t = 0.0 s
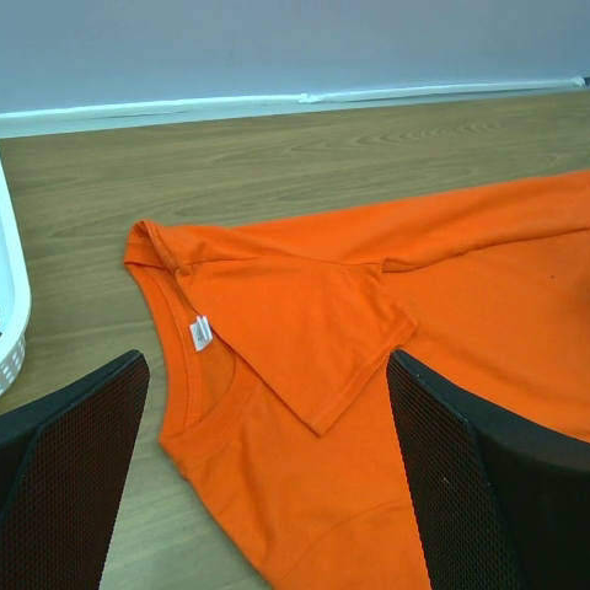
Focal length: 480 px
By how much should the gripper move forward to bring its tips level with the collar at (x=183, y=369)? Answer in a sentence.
In the pointing direction, the distance still to close between the jaws and the collar at (x=183, y=369) is 0.130 m.
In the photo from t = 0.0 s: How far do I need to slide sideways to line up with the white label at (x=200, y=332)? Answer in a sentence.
The horizontal offset in the image from the tool tip to the white label at (x=200, y=332) is 0.067 m left.
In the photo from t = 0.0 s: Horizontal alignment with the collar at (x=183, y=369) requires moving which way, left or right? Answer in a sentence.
Measured against the claw, the collar at (x=183, y=369) lies left.
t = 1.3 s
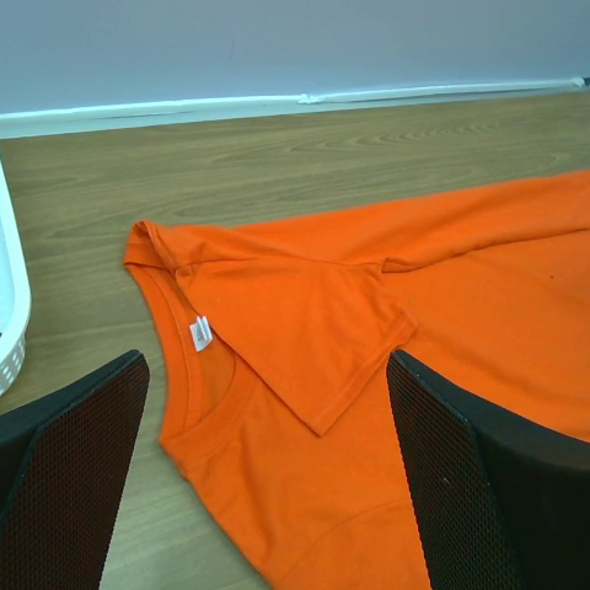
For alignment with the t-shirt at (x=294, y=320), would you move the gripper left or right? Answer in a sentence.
In the photo, the t-shirt at (x=294, y=320) is found to the right of the gripper.
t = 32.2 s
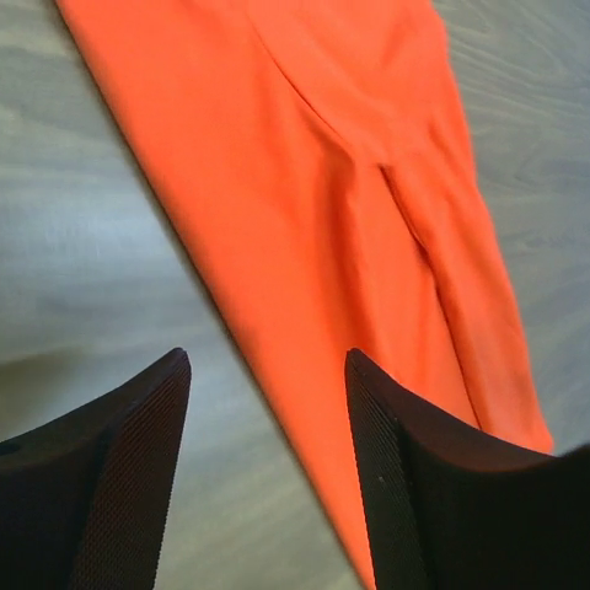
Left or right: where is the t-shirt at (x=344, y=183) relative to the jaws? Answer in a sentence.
The lateral correction needed for the t-shirt at (x=344, y=183) is to the right.
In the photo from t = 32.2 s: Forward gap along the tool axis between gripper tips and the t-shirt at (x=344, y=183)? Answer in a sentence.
The remaining forward travel before the fingers are even with the t-shirt at (x=344, y=183) is 0.112 m.
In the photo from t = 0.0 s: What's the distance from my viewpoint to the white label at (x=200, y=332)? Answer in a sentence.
The white label at (x=200, y=332) is at a depth of 0.422 m.
